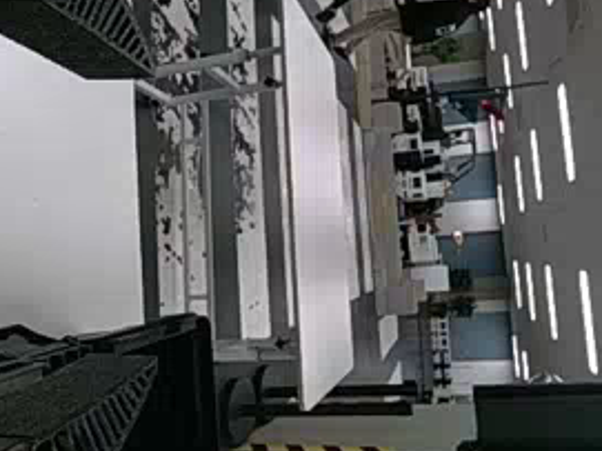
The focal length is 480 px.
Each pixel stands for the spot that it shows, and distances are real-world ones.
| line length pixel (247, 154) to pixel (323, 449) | 1.64 m |
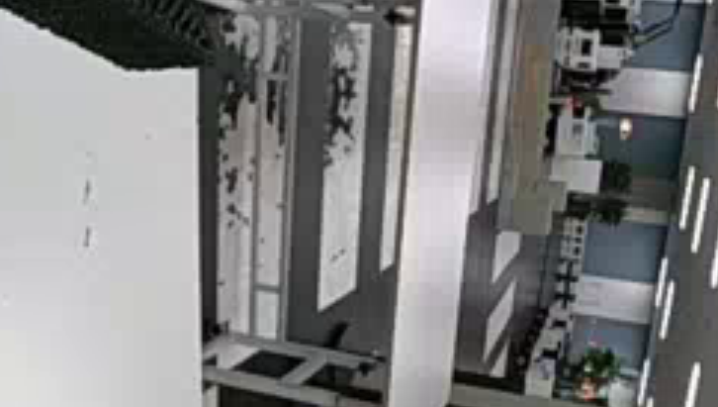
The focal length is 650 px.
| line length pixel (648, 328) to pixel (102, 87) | 12.02 m |
